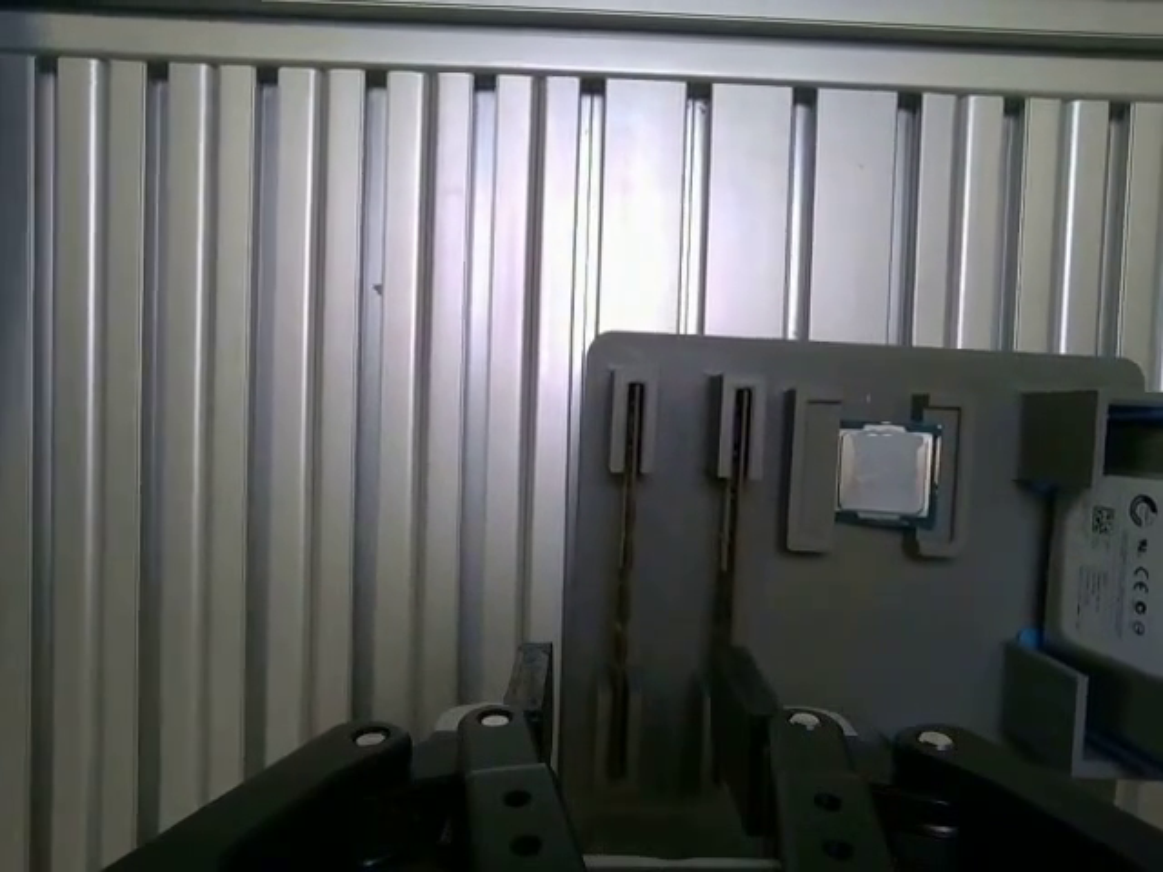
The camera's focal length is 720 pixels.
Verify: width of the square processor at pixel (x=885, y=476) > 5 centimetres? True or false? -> False
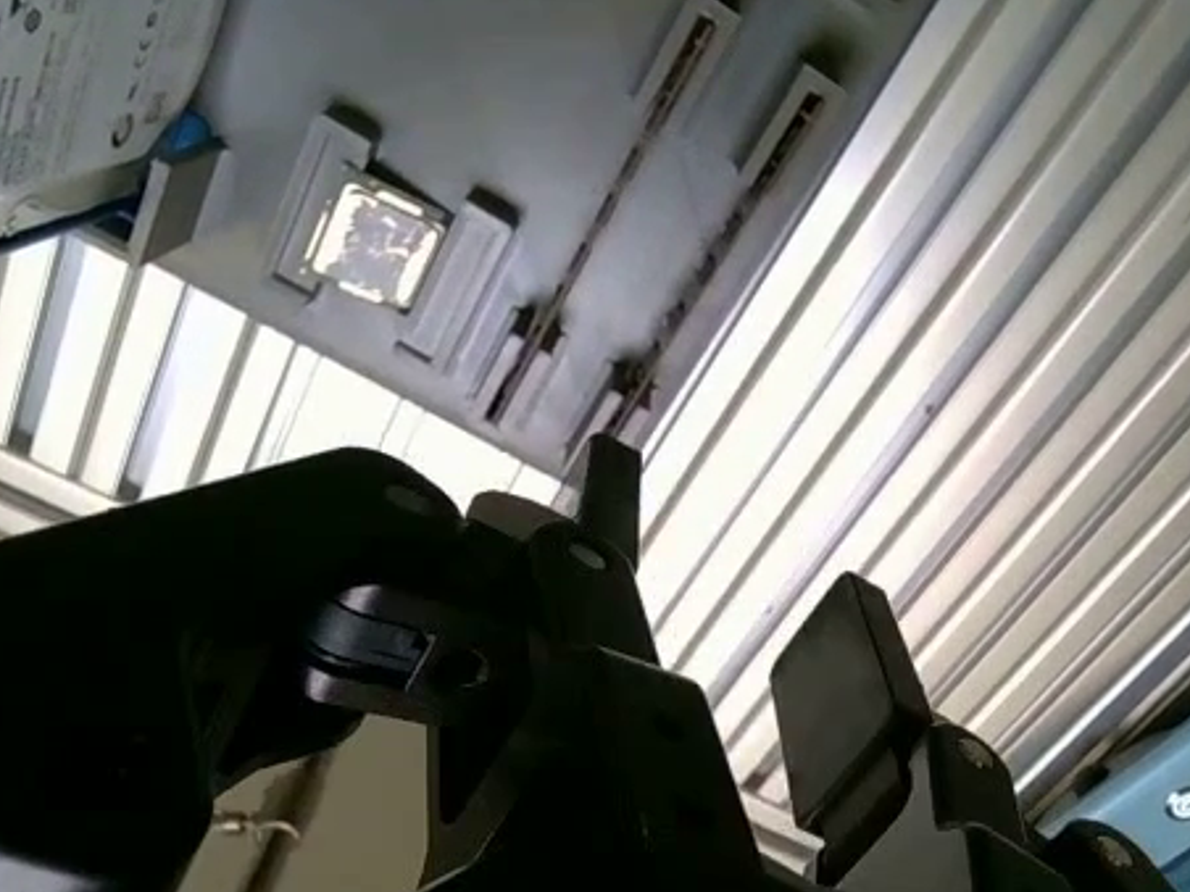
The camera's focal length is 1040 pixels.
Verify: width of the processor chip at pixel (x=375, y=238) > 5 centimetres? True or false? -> False
